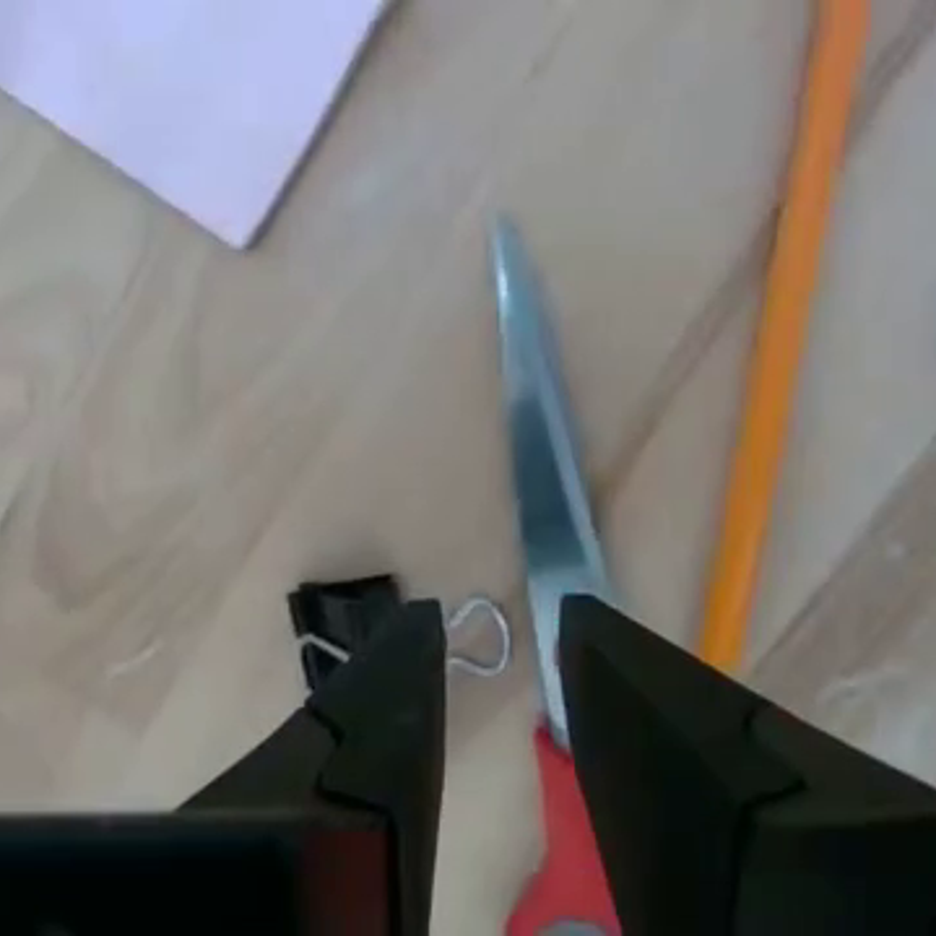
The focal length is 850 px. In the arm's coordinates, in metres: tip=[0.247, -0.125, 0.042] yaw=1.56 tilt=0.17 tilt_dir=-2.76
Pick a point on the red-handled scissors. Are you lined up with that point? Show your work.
Red-handled scissors: at (536, 445)
Spot straight below the gripper: (485, 520)
Error right in the picture ≈ 0.010 m
Error up in the picture ≈ 0.015 m
Picture right, in the arm's axes = (cos(yaw), sin(yaw)) = (cos(1.56), sin(1.56)) = (0.011, 1.000)
Picture up, in the arm's axes = (-sin(yaw), cos(yaw)) = (-1.000, 0.011)
Move = error right · picture right + error up · picture up = 0.010 · (0.011, 1.000) + 0.015 · (-1.000, 0.011) = (-0.015, 0.010) m
New position = tip + move = (0.247, -0.125) + (-0.015, 0.010) = (0.232, -0.115) m
Length of the move = √((-0.015)² + 0.010²) = 0.018 m
Lined up (within 0.02 m)? 0.018 < 0.02, so yes
